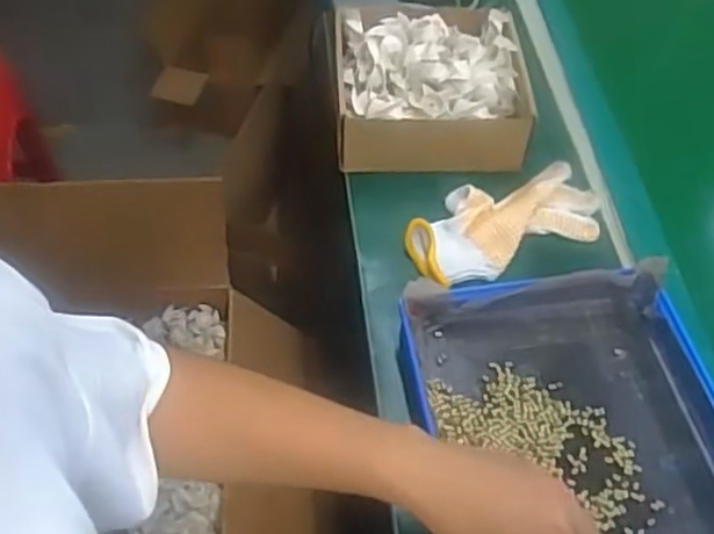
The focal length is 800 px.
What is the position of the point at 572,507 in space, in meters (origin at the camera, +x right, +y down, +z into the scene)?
(0.143, 0.159, 0.522)

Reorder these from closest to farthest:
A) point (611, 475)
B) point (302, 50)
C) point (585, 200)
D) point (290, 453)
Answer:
point (290, 453), point (611, 475), point (585, 200), point (302, 50)

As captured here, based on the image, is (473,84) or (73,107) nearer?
(473,84)

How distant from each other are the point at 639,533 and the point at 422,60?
1.599ft

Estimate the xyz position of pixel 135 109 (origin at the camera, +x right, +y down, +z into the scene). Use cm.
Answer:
(-52.2, -37.1, 188.6)

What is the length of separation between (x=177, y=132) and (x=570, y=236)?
131.9cm

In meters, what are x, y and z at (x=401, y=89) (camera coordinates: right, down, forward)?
(0.045, -0.179, 0.803)

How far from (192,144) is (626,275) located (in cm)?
139.2

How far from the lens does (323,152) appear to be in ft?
5.98

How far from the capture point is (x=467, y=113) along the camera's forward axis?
0.79 meters

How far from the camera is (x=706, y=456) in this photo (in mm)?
626

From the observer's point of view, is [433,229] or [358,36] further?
[358,36]

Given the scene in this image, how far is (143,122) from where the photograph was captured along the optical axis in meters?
1.89

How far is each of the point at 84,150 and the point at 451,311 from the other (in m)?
1.49

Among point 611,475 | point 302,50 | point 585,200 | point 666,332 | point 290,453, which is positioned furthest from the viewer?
point 302,50

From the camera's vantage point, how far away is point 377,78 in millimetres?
812

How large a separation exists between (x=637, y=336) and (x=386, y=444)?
0.30m

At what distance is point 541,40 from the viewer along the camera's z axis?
103.6cm

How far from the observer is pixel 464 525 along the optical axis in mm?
508

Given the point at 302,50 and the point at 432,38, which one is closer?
the point at 432,38

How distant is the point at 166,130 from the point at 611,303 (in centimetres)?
141.5

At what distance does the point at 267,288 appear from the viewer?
1492mm

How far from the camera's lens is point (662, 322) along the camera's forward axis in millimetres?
693
